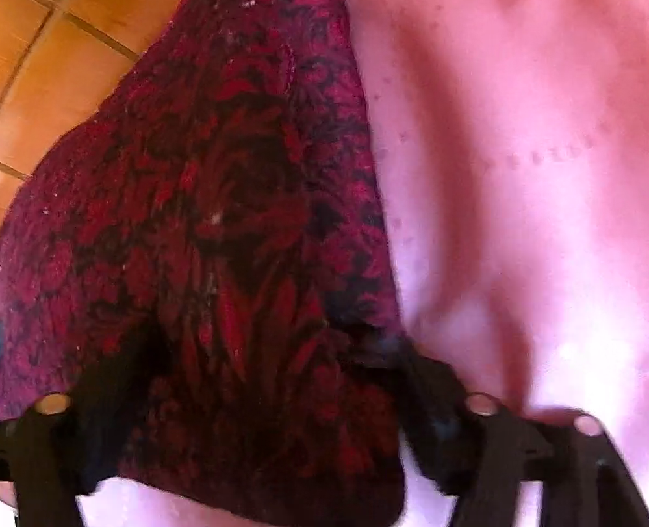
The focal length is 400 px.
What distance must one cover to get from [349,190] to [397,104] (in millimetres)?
44

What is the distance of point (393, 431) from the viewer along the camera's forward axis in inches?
3.57

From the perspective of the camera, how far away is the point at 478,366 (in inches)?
3.85

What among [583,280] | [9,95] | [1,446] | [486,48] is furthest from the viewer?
[9,95]

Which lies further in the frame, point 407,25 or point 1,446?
point 407,25

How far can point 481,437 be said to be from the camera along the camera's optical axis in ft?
0.232

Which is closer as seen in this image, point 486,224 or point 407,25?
point 486,224

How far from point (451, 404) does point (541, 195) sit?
59 mm

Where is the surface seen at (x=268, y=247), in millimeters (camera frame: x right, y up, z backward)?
(-13, 4, -90)

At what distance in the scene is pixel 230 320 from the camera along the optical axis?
86 millimetres

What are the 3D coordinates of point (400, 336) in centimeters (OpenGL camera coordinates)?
(2.2, -2.0, -11.0)

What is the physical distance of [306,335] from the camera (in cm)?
8.6

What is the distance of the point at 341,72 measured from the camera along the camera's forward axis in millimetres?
142

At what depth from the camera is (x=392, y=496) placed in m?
0.078

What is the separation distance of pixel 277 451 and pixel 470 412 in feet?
0.137

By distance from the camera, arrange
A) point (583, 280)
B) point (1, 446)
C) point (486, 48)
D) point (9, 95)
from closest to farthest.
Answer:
point (1, 446) → point (583, 280) → point (486, 48) → point (9, 95)

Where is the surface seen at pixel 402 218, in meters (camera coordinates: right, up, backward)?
(0.025, 0.014, -0.125)

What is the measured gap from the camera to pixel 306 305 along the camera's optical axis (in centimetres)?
8.8

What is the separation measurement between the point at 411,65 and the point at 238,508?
0.158m

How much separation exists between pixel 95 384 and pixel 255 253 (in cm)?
4.8

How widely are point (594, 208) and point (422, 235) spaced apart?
53mm

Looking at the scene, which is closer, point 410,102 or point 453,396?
point 453,396

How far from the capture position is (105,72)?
0.499 metres
